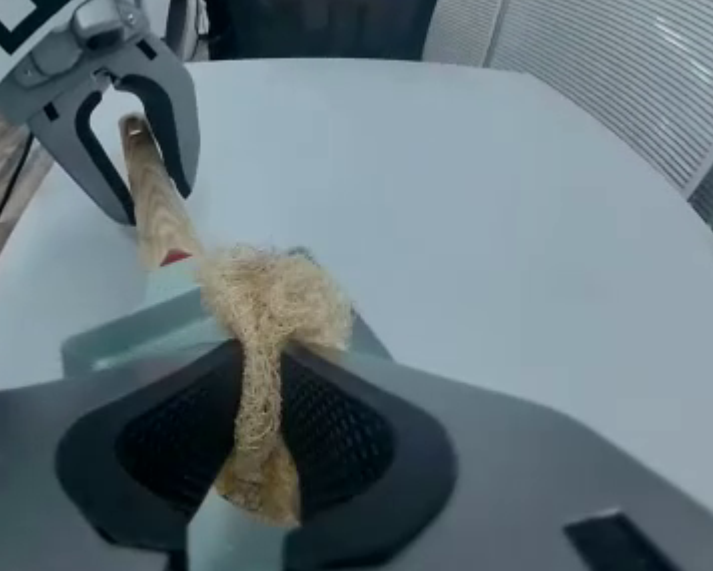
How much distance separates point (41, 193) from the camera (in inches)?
7.48

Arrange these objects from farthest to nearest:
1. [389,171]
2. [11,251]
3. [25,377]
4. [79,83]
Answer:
1. [389,171]
2. [11,251]
3. [25,377]
4. [79,83]

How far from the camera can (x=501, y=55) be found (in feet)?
3.790

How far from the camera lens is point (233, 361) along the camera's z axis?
99 mm

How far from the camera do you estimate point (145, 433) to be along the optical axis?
57 mm

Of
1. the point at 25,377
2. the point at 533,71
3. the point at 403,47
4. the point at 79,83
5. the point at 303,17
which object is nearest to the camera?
the point at 79,83

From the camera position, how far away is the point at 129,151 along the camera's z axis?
0.169 metres

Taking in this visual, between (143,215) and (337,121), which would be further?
(337,121)

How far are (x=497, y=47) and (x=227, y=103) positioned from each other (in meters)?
1.456

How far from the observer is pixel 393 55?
0.583m

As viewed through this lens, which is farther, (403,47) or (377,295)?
(403,47)

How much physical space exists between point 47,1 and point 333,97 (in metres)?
0.392

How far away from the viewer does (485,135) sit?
0.394 meters

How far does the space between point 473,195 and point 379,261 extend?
144 mm

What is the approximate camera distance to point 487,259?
26.7 cm

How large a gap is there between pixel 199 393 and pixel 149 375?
15mm

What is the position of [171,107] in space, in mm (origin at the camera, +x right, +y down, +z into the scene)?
(-113, -109, 143)

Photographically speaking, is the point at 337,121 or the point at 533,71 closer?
the point at 337,121

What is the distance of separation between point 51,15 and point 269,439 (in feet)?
0.606

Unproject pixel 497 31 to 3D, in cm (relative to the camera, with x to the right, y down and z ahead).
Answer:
(74.7, -109.4, 110.5)

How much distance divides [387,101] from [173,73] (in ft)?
1.135

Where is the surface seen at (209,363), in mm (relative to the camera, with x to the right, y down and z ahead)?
(-43, 26, 87)

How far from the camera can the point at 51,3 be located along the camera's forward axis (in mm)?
42
